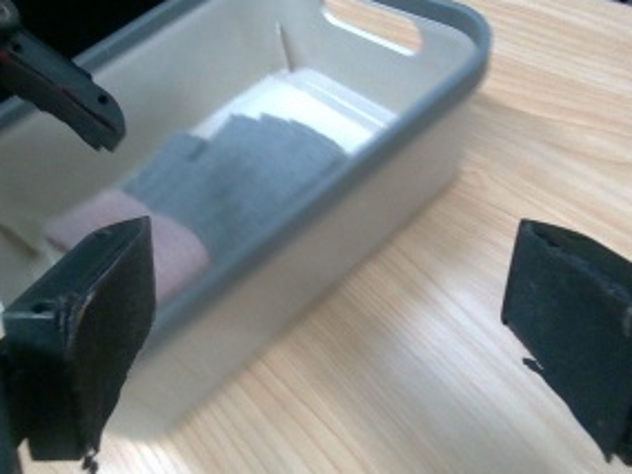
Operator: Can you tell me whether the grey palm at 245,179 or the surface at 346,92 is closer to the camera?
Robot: grey palm at 245,179
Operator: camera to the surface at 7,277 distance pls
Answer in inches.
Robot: 10.7
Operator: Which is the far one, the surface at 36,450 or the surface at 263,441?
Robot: surface at 263,441
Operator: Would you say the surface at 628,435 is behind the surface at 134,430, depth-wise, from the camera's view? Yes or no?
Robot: no
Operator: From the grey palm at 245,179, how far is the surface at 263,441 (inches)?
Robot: 5.6
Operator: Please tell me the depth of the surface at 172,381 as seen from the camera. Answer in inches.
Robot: 7.9
